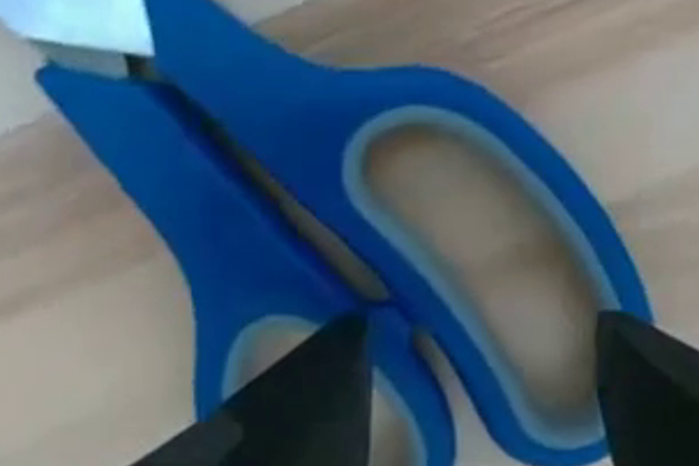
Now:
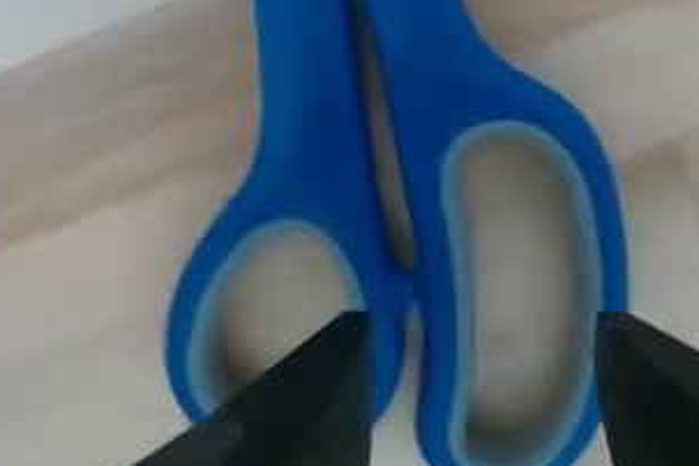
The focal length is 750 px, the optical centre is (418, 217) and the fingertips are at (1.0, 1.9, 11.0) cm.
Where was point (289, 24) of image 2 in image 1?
[139, 146]
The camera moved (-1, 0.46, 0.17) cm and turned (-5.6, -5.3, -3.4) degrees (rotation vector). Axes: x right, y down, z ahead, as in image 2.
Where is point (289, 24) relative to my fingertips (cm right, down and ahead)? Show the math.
Match in image 1: (139, 146)
Lens distortion: small
Corrected for the turn = (139, 146) rotated by (5.6, 5.3, 3.4) degrees = (219, 60)
Disparity in x = 219 - 289 = -70 px
Pixels from centre = 219 - 418 = -199 px
Depth = (focal length * move right - pixels from centre * move ahead) / disparity = (750 * (-1) - (-199) * 0.17) / (-70) = (-750 - (-33.83)) / (-70) = -716.17 / (-70) = 10.2 cm
Right of the camera = (x - centre x) * depth / focal length = (289 - 418) * 10.2 / 750 = -1.8 cm
Down from the camera = (y - centre y) * depth / focal length = (24 - 217) * 10.2 / 750 = -2.6 cm
Offset = (right, down, depth) - fingertips = (-1.8, -2.6, 10.2) - (1.0, 1.9, 11.0) = (-2.8, -4.5, -0.8) cm
Between the fingers? no
